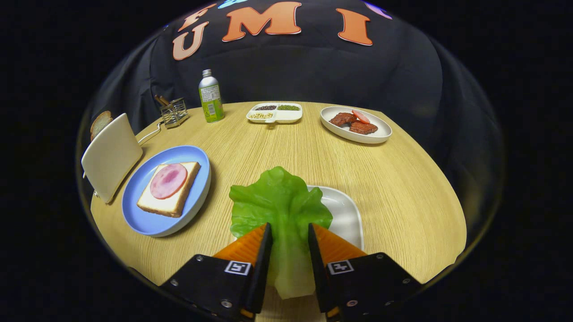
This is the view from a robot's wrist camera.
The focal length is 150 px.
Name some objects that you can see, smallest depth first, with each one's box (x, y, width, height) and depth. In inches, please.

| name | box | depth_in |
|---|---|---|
| white plate | [308, 185, 56, 66] | 6.1 |
| green bottle | [198, 69, 26, 54] | 12.4 |
| brown meat piece | [350, 121, 28, 14] | 12.9 |
| white plate | [321, 106, 71, 38] | 13.0 |
| brown meat piece | [329, 113, 28, 14] | 13.3 |
| white divided tray | [246, 102, 57, 21] | 14.8 |

